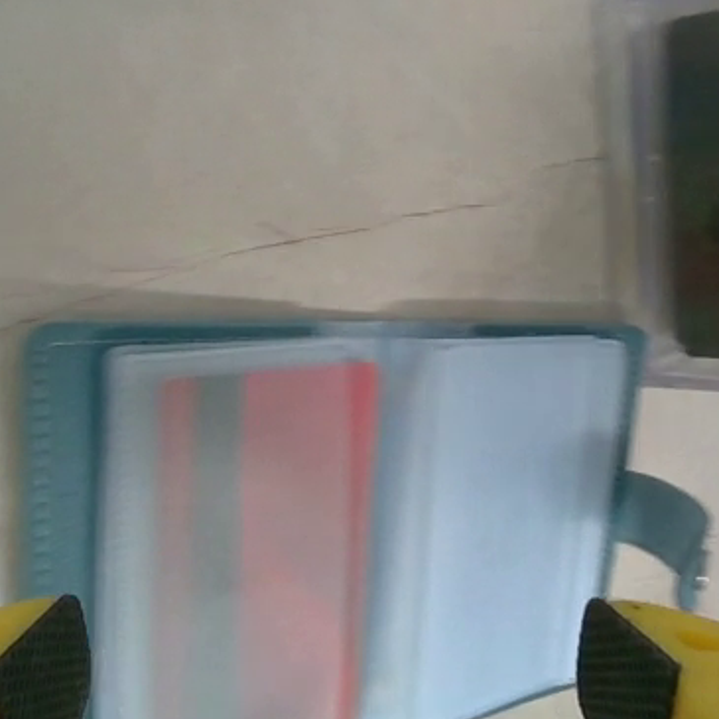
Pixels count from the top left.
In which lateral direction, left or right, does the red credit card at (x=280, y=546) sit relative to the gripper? left
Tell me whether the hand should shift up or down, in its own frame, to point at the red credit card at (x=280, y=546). down
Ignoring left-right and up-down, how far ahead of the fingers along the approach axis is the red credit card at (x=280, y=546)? ~5.6cm
